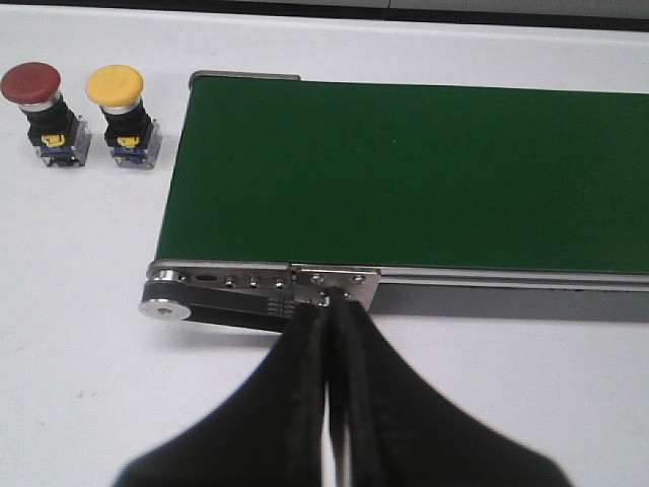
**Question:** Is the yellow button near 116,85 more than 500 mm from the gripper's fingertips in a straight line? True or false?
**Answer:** False

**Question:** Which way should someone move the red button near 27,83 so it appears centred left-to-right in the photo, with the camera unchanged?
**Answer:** Right

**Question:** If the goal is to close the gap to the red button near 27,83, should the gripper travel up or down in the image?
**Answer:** Up

